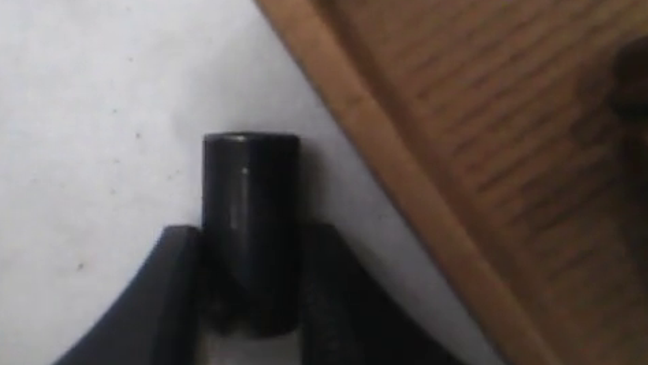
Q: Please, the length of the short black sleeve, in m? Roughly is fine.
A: 0.03 m
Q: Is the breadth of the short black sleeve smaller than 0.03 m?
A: yes
